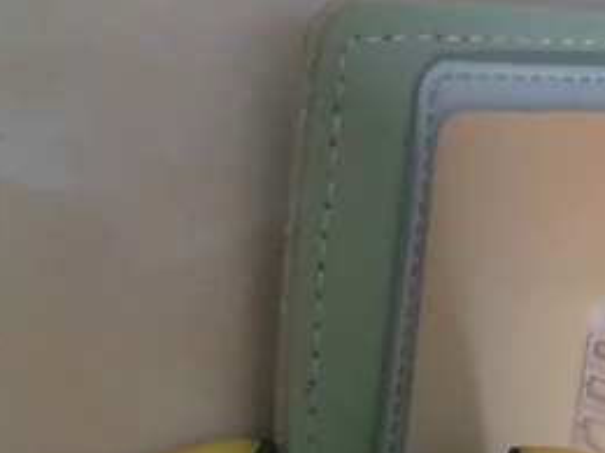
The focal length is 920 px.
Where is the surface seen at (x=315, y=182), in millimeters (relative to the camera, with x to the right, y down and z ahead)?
(1, -4, 87)

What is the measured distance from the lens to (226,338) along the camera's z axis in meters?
0.092

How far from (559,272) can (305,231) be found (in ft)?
0.098

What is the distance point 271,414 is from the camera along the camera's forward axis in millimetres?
96

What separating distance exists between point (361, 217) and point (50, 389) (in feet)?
0.106

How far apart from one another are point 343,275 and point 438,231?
0.011 meters

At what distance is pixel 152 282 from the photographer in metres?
0.087

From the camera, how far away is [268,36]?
8.5cm

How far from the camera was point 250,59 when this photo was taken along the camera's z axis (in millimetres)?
85

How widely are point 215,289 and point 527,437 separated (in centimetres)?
4.0

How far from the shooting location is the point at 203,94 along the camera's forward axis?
84 millimetres

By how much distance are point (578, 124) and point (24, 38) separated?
56 millimetres

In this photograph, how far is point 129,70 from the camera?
0.081m

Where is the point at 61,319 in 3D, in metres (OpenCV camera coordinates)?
(-0.021, 0.008, 0.085)

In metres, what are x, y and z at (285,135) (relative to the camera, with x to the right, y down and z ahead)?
(-0.002, -0.009, 0.088)

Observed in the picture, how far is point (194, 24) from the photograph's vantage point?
0.269 ft

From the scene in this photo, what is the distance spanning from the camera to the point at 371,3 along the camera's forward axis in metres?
0.086

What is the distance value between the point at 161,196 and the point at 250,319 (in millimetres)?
16
